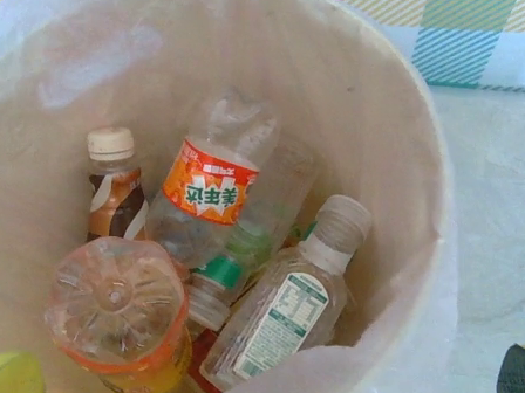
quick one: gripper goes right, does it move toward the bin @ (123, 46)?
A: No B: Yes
A
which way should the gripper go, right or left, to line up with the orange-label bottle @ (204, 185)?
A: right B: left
B
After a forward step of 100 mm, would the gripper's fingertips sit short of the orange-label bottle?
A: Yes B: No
A
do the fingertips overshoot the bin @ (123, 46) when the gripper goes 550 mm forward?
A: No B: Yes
B
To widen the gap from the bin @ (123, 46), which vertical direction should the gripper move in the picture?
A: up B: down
B
